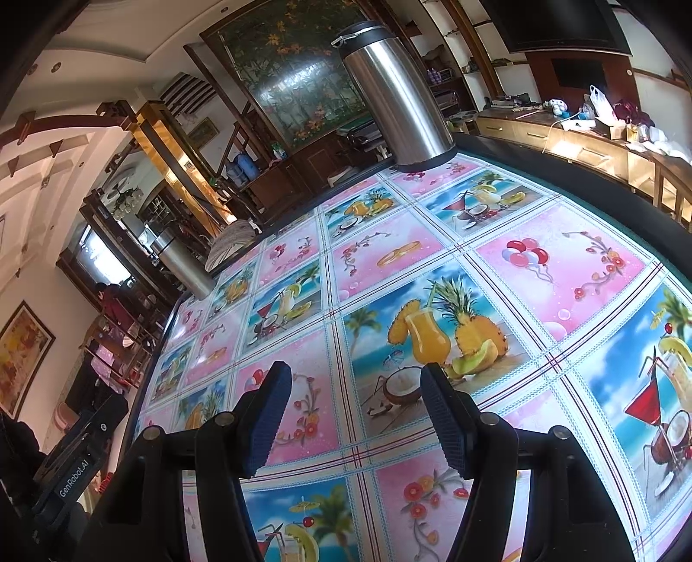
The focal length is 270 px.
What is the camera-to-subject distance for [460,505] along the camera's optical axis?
0.105 metres

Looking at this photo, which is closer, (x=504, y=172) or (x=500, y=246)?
(x=500, y=246)

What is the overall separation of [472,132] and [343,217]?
2.586 m

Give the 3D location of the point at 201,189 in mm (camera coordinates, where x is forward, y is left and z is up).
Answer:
(2673, 1847, 1323)

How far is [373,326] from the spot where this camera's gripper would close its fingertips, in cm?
10.7

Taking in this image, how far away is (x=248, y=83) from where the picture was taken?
217.6cm

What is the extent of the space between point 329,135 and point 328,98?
0.522 metres

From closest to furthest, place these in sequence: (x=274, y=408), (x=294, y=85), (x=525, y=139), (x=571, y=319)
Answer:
(x=274, y=408), (x=571, y=319), (x=525, y=139), (x=294, y=85)

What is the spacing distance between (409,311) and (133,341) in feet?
9.031

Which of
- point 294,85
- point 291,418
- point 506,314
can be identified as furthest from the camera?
point 294,85

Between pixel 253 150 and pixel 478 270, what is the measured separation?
3348 mm

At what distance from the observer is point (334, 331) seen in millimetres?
254

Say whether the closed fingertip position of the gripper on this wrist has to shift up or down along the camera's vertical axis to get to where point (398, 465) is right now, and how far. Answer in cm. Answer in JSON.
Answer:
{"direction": "down", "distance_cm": 6.9}

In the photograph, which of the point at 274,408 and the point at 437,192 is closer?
the point at 274,408

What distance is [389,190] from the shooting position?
1.421 ft

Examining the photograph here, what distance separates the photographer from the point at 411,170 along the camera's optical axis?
44.1 cm

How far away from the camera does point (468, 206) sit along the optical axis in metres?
0.289

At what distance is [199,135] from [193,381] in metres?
5.784

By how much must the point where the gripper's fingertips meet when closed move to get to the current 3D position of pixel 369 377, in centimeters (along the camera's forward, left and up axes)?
(7.0, -1.2, -2.6)

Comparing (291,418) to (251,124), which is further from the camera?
(251,124)

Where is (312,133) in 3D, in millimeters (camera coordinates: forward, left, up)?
(2708, 488, 1946)

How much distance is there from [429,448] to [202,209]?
11.590 feet

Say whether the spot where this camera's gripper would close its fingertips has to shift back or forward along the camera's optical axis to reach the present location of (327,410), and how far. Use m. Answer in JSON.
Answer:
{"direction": "forward", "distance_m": 0.066}

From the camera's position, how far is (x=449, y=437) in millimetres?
77

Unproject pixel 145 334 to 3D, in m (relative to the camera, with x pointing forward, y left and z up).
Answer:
(2.324, 2.364, -0.424)

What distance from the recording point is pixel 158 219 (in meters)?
4.849

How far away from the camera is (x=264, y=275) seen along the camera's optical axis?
0.444 meters
